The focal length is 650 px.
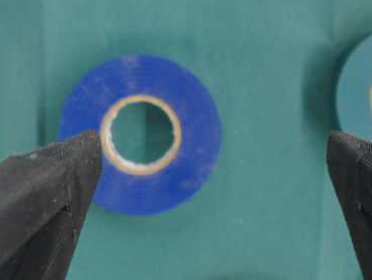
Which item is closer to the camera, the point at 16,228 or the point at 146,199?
the point at 16,228

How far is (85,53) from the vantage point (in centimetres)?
31.4

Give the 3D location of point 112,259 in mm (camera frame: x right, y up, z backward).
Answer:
(-37, -59, -322)

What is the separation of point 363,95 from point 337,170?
5.95 inches

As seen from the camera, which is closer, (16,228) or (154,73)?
(16,228)

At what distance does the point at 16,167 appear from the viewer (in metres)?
0.130

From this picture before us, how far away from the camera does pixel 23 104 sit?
315 millimetres

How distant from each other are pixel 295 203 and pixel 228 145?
0.146 ft

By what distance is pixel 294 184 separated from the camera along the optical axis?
12.62 inches

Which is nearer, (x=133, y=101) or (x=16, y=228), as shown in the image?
(x=16, y=228)

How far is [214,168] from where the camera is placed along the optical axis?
31.9 cm

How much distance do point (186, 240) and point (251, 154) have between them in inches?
2.12

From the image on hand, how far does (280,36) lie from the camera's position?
315mm

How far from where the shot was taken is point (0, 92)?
1.032 ft

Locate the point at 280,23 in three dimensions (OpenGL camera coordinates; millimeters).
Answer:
(46, 58, -314)

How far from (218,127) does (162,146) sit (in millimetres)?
33

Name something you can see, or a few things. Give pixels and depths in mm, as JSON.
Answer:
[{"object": "blue roll", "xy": [140, 135], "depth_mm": 317}]

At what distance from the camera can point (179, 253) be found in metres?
0.323
